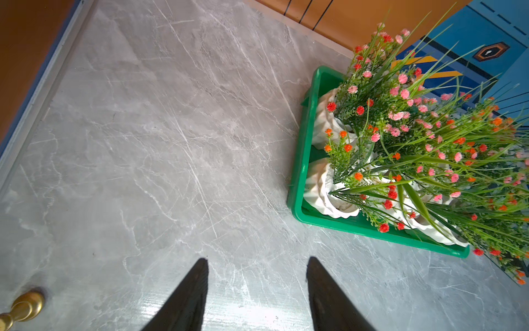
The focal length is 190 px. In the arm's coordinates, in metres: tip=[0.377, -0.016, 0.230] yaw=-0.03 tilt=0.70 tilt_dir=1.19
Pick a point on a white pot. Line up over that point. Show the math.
White pot: pixel (326, 121)
Spot straight below the gripper: (221, 221)
Error right in the image: about 0.152 m
Error up in the image: about 0.146 m
Image right, in the arm's axes = (cos(yaw), sin(yaw)) = (cos(-0.03), sin(-0.03)) = (1.000, -0.030)
Image up, in the arm's axes = (-sin(yaw), cos(yaw)) = (0.030, 1.000)
Move = error right * image right + error up * image up = 0.152 * (1.000, -0.030) + 0.146 * (0.030, 1.000) = (0.156, 0.141) m
Target = tip + move = (0.377, -0.016) + (0.156, 0.141) = (0.533, 0.125) m
Distance to move = sqrt(0.156^2 + 0.141^2) = 0.210 m
Lined up to begin with (within 0.02 m)? 0.210 >= 0.02, so no
